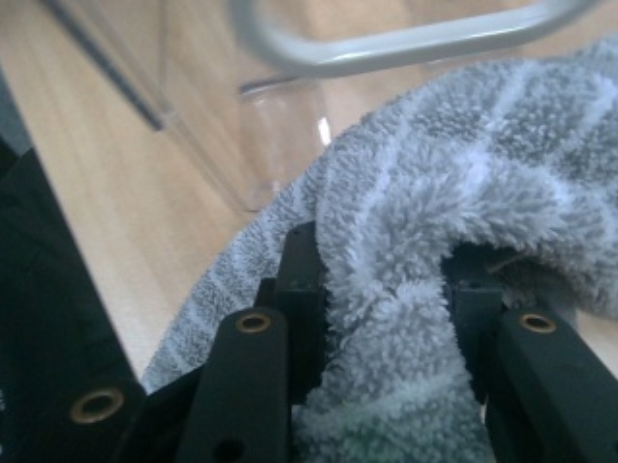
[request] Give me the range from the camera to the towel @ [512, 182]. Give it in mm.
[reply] 78 mm.
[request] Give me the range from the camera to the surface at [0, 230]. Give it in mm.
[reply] 314 mm.
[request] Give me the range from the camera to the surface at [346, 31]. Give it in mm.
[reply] 225 mm.
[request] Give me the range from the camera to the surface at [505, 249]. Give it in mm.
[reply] 81 mm.
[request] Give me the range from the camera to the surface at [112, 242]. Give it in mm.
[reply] 203 mm.
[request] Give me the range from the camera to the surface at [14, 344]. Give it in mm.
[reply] 252 mm.
